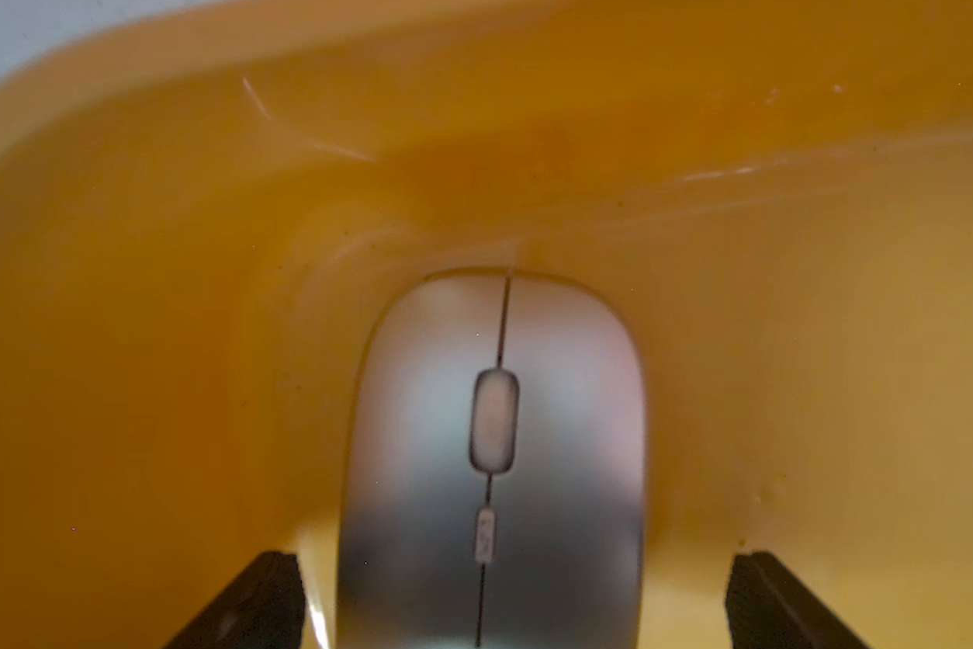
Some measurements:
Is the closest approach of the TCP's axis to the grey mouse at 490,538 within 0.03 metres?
yes
